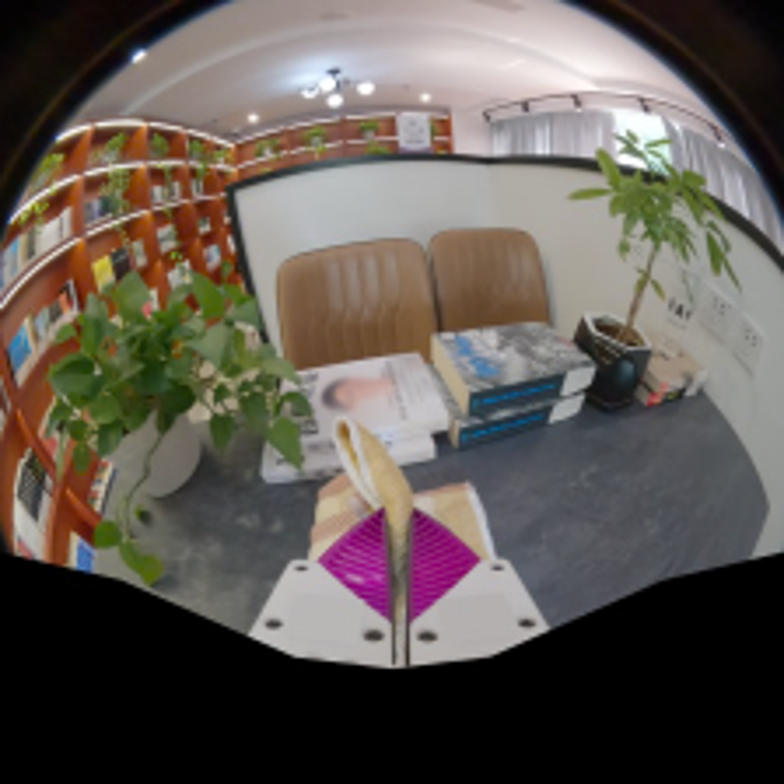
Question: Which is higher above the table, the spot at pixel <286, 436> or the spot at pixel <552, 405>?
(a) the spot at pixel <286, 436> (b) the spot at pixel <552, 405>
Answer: (a)

